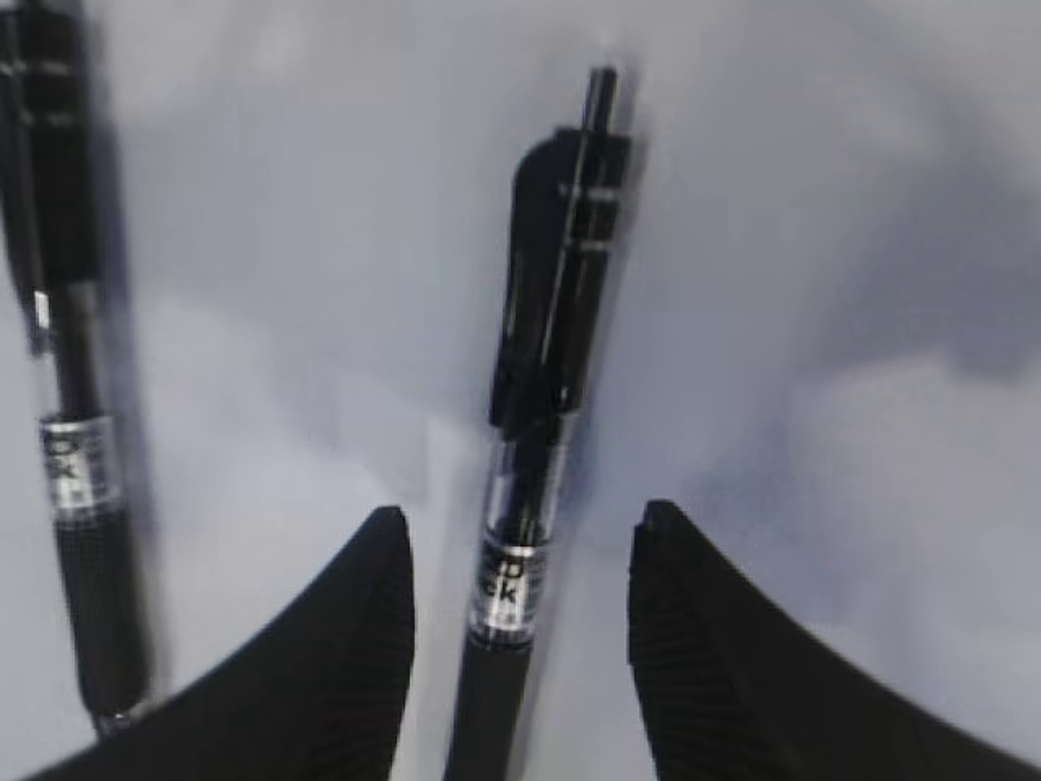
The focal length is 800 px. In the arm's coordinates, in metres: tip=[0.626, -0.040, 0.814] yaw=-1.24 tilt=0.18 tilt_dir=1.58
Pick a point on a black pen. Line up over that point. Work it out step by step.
Black pen: at (547, 422)
Where the gripper would land: (522, 503)
Offset right in the picture ≈ 0.004 m
Offset up in the picture ≈ 0.015 m
Picture right, in the arm's axes = (cos(yaw), sin(yaw)) = (cos(-1.24), sin(-1.24)) = (0.325, -0.946)
Picture up, in the arm's axes = (-sin(yaw), cos(yaw)) = (0.946, 0.325)
Move = offset right × picture right + offset up × picture up = 0.004 × (0.325, -0.946) + 0.015 × (0.946, 0.325) = (0.015, 0.001) m
New position = tip + move = (0.626, -0.040) + (0.015, 0.001) = (0.641, -0.039) m
Distance to move = √(0.015² + 0.001²) = 0.015 m
Lined up before moving (within 0.02 m)? 0.015 < 0.02, so yes
